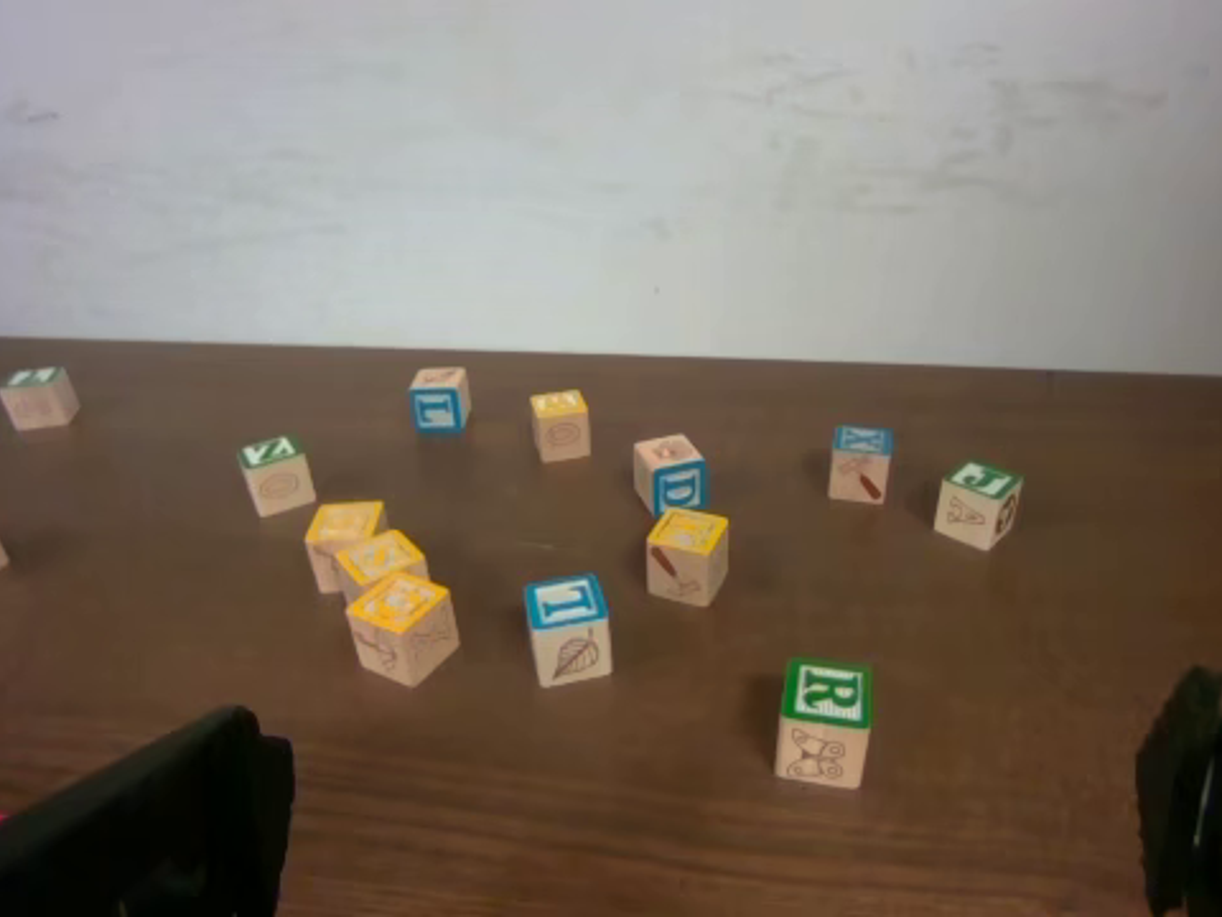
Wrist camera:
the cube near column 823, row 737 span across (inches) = 1.1
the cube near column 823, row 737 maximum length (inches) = 1.6
